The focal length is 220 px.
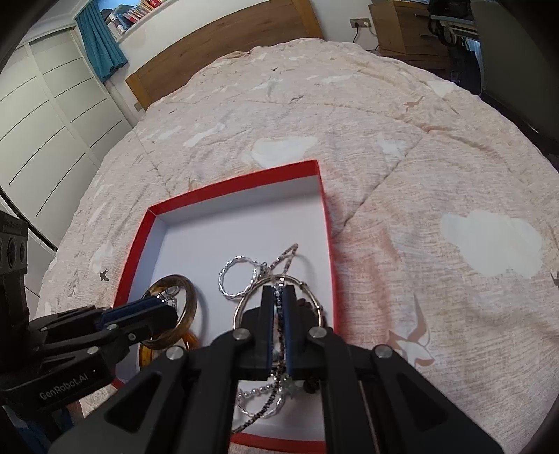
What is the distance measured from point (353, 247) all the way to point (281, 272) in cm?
5.8

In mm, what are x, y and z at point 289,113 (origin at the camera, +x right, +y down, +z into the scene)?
(23, -221, 344)

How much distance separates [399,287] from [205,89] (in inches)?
44.67

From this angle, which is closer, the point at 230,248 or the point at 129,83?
the point at 230,248

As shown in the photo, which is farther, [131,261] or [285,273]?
[131,261]

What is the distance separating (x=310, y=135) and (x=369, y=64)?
0.41 metres

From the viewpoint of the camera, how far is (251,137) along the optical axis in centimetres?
32.6

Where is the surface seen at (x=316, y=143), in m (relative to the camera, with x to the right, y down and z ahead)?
(0.049, -0.111, 0.241)

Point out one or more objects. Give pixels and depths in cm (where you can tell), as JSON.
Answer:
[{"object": "twisted silver hoop", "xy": [227, 269]}, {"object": "red-rimmed box", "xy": [238, 183], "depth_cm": 19.6}, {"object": "beige quilt", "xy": [419, 175], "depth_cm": 16.3}, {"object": "wooden headboard", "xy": [224, 45]}, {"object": "dark beaded necklace", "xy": [278, 314]}]

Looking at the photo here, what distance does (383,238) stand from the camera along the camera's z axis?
14.2 centimetres

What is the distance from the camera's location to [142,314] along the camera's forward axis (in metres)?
0.11

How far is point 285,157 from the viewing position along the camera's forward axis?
241 millimetres

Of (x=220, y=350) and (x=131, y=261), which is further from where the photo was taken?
(x=131, y=261)

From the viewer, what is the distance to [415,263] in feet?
0.39

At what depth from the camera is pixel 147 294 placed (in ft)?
0.60

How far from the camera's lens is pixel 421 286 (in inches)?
4.34

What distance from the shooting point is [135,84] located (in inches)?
46.19

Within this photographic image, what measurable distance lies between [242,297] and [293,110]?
339 millimetres
